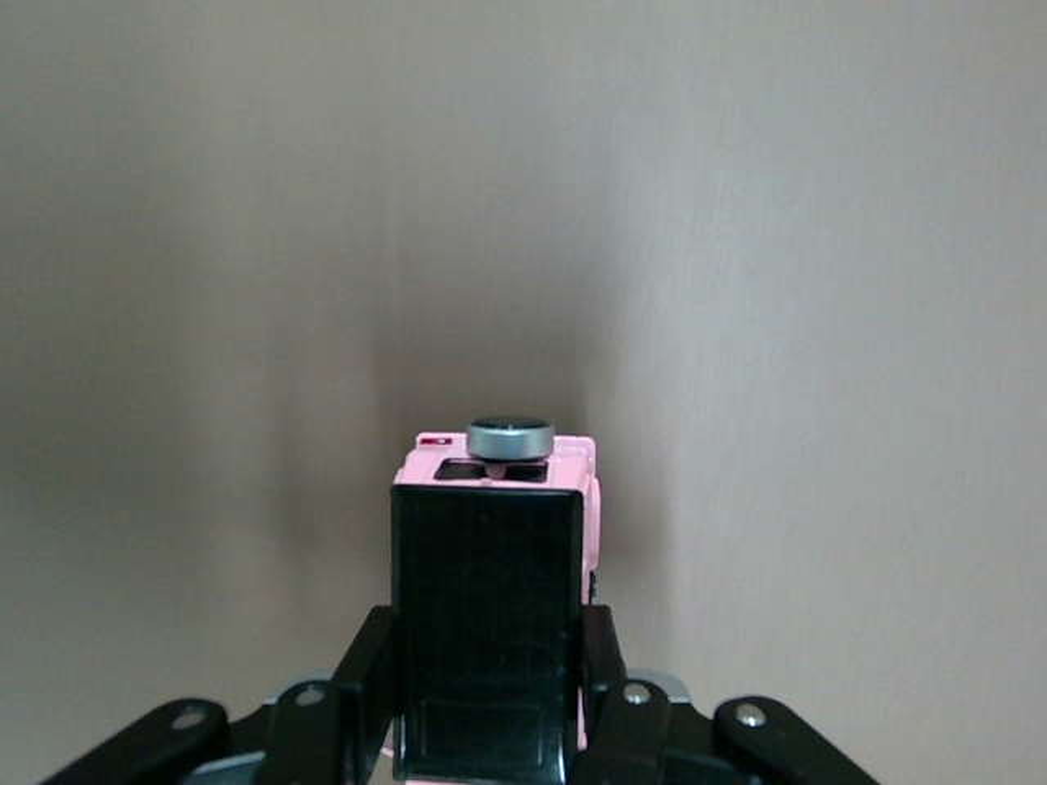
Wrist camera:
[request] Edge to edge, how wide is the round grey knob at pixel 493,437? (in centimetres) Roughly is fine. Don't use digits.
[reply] One centimetre.
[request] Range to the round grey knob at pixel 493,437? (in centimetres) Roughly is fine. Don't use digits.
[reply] Fourteen centimetres.
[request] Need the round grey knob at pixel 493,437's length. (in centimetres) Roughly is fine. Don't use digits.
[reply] Two centimetres.
